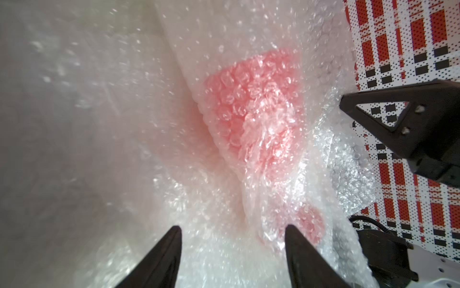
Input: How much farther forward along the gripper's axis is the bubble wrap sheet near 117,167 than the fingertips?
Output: Counting only the direction the gripper points, the bubble wrap sheet near 117,167 is ahead of the jaw tips by 3.4 centimeters.
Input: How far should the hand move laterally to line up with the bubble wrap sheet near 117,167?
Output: In the left-right direction, the bubble wrap sheet near 117,167 is displaced from the claw by 8.3 centimeters left.
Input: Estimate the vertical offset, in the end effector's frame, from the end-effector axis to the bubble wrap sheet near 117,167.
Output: In the tool frame, the vertical correction needed to align with the bubble wrap sheet near 117,167 is 2.1 centimeters up.
